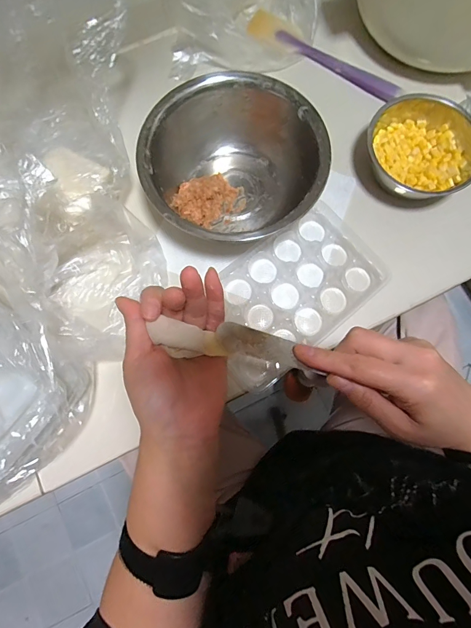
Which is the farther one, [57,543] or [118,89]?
[57,543]

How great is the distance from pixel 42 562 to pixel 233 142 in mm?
1305

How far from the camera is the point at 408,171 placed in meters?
0.458

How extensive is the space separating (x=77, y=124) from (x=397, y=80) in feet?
1.521

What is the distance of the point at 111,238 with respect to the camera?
41.8 cm

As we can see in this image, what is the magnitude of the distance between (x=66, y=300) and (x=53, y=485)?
8.62 inches

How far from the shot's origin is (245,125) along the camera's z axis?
0.454 m

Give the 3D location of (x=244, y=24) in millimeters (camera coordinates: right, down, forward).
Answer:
(14, -450, 533)

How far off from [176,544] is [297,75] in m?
0.616

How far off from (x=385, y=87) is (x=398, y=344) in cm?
43.7

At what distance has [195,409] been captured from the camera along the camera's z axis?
0.788ft

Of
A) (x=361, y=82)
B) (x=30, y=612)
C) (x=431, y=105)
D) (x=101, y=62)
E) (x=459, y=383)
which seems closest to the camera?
(x=459, y=383)

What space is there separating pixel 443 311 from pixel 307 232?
0.863 feet

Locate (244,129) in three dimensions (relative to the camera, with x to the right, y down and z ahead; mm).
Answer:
(12, -247, 459)

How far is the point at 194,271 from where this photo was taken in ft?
0.697

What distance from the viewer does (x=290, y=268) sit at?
16.83 inches

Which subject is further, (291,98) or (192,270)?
(291,98)

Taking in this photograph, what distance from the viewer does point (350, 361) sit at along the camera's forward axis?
0.234 metres

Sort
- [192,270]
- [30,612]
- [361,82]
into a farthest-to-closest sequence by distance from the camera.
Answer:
[30,612]
[361,82]
[192,270]

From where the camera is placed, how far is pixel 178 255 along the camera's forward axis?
450 mm

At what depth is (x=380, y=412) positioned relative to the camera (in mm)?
240

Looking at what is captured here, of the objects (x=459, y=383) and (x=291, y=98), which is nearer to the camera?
(x=459, y=383)

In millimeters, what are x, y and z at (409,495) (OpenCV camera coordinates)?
(127, 132, 250)
